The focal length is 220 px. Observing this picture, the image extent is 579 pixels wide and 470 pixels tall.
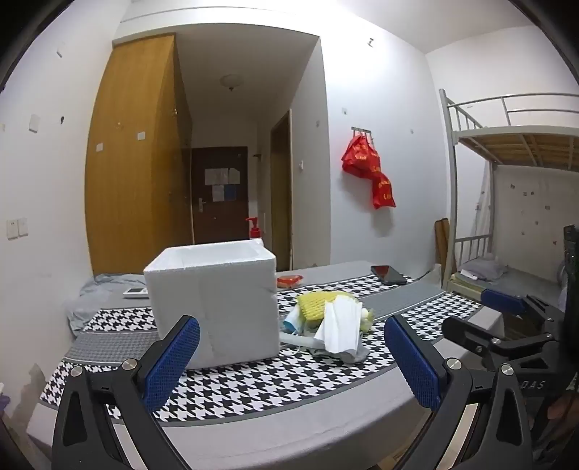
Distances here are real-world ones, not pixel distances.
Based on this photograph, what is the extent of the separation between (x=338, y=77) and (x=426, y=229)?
1696 millimetres

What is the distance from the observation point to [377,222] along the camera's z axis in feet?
5.764

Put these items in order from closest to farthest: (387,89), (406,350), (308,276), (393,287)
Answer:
(406,350), (393,287), (308,276), (387,89)

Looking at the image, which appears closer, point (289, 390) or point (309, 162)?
point (289, 390)

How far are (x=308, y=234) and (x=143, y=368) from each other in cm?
196.4

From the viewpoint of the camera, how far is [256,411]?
213 mm

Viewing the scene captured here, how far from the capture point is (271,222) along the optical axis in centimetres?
313.2

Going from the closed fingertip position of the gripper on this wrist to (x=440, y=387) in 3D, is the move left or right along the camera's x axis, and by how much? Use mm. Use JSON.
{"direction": "right", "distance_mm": 55}

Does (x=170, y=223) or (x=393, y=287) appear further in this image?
(x=170, y=223)

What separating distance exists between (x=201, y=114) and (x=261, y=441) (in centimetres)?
411.0

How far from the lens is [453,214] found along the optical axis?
120.7 cm

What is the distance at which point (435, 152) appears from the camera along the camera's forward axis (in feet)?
6.195

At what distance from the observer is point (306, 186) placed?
1947mm

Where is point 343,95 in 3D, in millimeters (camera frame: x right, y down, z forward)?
(423, -1258, 1437)

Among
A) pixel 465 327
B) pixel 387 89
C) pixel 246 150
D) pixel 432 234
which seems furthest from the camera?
pixel 246 150

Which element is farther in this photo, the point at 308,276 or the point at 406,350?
the point at 308,276

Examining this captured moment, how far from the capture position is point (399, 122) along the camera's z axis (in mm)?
1655

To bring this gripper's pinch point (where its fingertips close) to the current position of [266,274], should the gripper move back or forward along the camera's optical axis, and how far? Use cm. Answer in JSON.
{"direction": "forward", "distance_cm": 16.3}

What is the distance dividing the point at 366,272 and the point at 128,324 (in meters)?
0.712

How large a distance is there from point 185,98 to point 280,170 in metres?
1.723

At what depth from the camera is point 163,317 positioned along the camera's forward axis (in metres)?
0.247

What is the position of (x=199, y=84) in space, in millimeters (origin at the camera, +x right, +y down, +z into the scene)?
(-1154, -2097, 2024)

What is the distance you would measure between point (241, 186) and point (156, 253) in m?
2.760

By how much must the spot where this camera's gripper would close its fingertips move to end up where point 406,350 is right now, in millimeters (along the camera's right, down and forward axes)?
(51, 9, -48)

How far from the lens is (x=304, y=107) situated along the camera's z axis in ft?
5.885

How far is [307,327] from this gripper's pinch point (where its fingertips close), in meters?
0.278

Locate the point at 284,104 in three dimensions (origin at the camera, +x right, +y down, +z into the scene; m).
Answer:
(-0.086, -1.773, 2.254)
